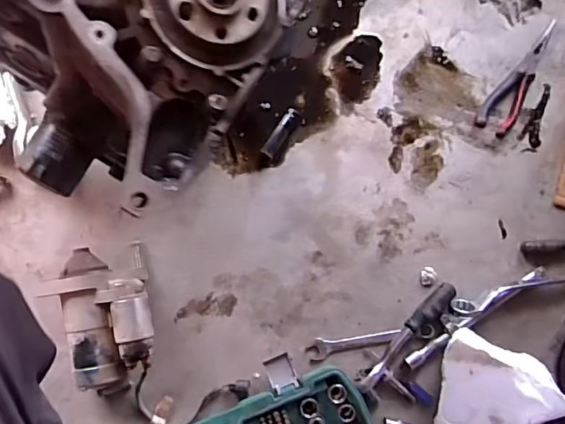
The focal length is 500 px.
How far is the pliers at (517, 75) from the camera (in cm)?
75.5
